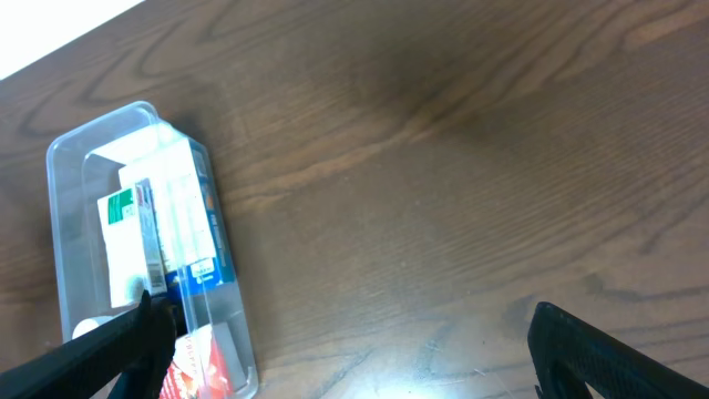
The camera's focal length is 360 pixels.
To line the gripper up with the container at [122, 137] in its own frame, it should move 0.249 metres left and 0.029 metres down.
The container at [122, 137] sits 0.393 metres from the gripper's fingertips.
